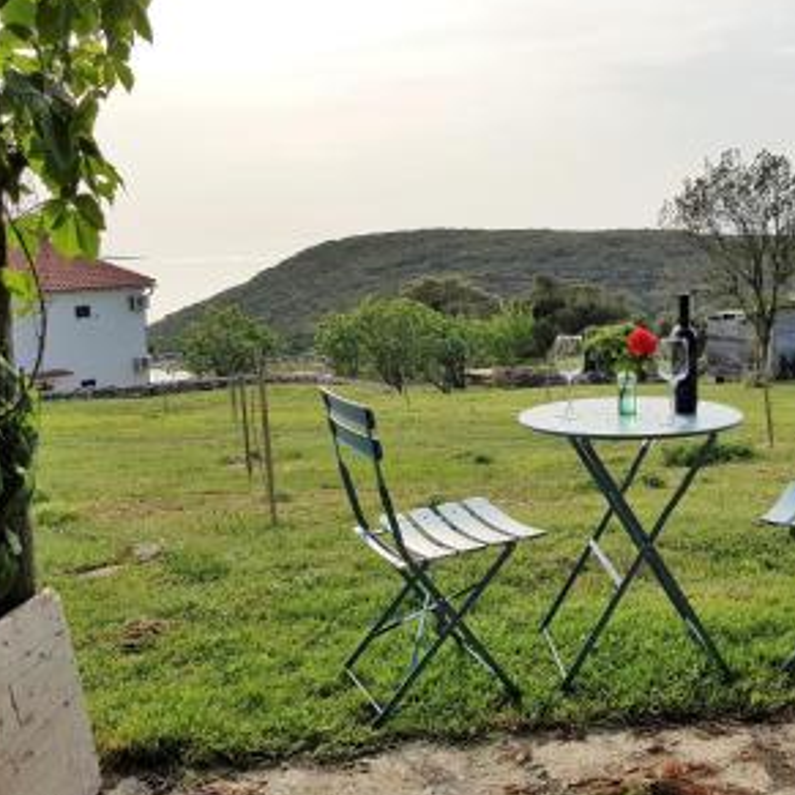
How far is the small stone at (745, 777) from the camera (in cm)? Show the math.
Opposite edges: (719, 772), (772, 787)
Real size ≈ 17.1 cm
Apparent size = sqrt((772 - 719)^2 + (787 - 772)^2) = 55 px
Focal length ≈ 1000 px
Depth = focal length * real size / apparent size = 1000 * 17.1 / 55 = 310.9 cm
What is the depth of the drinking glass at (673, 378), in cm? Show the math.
Opposite edges: (670, 336), (675, 419)
Real size ≈ 33.3 cm
Apparent size = sqrt((675 - 670)^2 + (419 - 336)^2) = 83 px
Depth = focal length * real size / apparent size = 1000 * 33.3 / 83 = 401.2 cm
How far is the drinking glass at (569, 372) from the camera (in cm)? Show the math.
Opposite edges: (567, 334), (567, 411)
Real size ≈ 34.3 cm
Apparent size = 411 - 334 = 77 px
Depth = focal length * real size / apparent size = 1000 * 34.3 / 77 = 445.5 cm
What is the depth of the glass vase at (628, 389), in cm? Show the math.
Opposite edges: (626, 368), (626, 417)
Real size ≈ 20.0 cm
Apparent size = 417 - 368 = 49 px
Depth = focal length * real size / apparent size = 1000 * 20.0 / 49 = 408.2 cm
